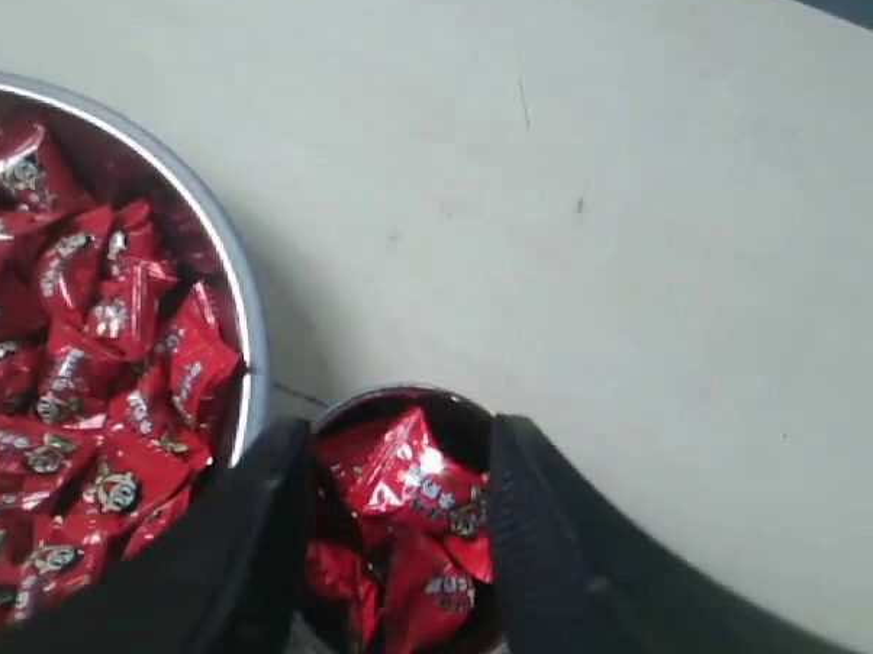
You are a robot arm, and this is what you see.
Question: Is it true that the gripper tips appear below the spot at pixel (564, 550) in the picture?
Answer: no

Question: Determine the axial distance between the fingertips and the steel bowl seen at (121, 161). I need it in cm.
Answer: 15.0 cm

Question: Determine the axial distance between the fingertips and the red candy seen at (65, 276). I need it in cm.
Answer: 12.5 cm

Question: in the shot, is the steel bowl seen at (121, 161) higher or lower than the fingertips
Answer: higher

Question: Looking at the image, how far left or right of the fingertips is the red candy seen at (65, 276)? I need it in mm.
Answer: left: 112 mm

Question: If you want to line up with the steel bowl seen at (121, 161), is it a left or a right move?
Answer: left

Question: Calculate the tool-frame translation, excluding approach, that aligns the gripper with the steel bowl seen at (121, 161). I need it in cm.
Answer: left: 9.8 cm, up: 2.1 cm

